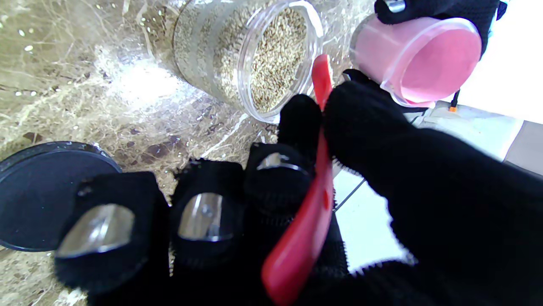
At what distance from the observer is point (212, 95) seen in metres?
0.190

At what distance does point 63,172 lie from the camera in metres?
0.158

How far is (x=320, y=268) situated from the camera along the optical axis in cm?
6.9

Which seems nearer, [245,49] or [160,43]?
[245,49]

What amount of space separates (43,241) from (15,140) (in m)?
0.078

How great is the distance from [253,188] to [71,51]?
0.158m

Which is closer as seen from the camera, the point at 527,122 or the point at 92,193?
the point at 92,193

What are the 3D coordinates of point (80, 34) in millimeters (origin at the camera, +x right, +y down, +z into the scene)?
(-115, -73, 143)

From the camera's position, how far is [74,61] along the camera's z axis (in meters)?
0.147

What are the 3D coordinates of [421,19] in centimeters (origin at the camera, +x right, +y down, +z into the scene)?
(9.4, -7.9, 13.7)

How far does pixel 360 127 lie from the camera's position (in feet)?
0.245

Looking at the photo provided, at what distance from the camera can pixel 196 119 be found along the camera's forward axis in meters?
0.235

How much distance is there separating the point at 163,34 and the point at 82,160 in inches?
4.33

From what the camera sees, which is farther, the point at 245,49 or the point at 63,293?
the point at 63,293

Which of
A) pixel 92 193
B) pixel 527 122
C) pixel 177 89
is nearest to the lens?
pixel 92 193

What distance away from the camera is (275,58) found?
0.181 metres

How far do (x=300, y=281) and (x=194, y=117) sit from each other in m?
0.197

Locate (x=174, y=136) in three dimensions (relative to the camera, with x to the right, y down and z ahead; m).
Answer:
(-0.087, -0.015, 0.226)

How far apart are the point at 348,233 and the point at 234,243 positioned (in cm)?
73.3

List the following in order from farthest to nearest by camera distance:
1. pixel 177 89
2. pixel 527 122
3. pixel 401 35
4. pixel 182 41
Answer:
pixel 527 122, pixel 177 89, pixel 182 41, pixel 401 35

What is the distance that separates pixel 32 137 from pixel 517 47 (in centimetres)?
156.1

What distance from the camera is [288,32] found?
16.5 cm

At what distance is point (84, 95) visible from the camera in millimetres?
159
